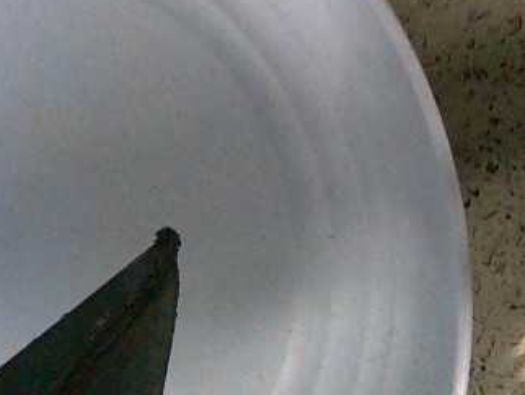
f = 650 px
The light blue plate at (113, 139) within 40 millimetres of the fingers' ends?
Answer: no
